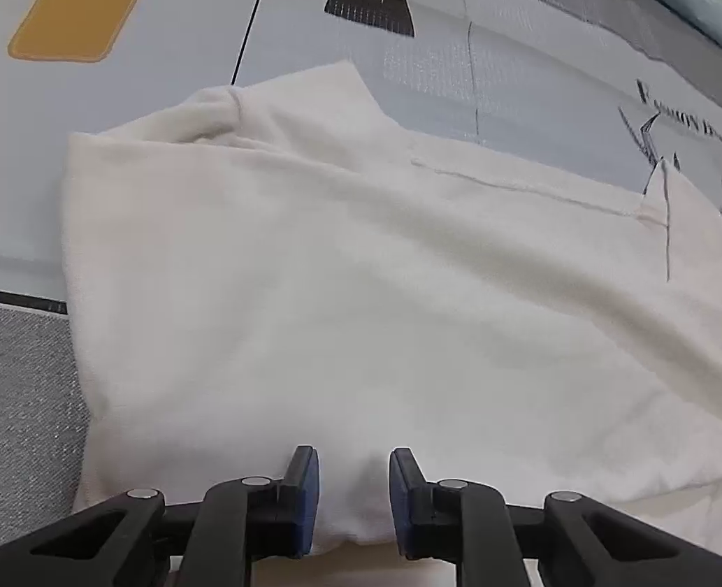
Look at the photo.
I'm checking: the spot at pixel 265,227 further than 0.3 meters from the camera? No.
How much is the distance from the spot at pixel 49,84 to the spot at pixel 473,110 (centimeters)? Approx. 23.6 centimeters.
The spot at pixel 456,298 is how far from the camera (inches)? Approx. 9.2 inches.
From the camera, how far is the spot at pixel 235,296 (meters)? Approx. 0.199 meters.
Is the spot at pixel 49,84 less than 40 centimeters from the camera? Yes.
